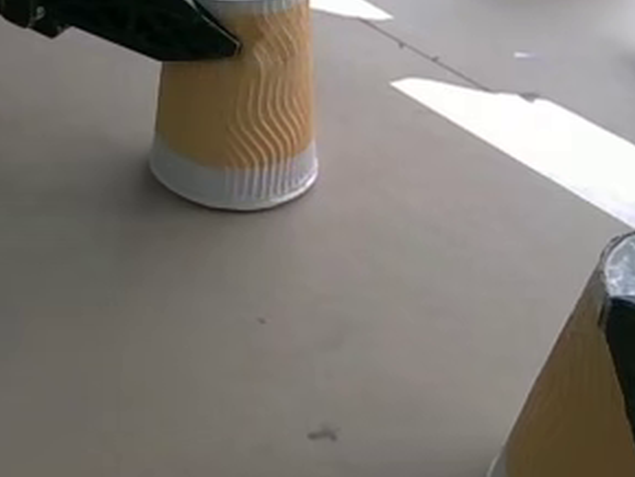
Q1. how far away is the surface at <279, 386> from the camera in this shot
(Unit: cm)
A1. 27.5 centimeters.

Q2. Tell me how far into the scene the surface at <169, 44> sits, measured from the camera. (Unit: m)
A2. Its depth is about 0.309 meters.

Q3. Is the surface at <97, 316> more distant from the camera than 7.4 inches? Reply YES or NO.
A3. YES

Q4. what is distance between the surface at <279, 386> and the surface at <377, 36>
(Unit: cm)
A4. That's roughly 26.3 centimeters.

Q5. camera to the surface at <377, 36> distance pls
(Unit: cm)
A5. Around 48.2 centimeters.

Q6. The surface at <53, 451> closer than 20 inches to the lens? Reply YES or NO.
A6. YES

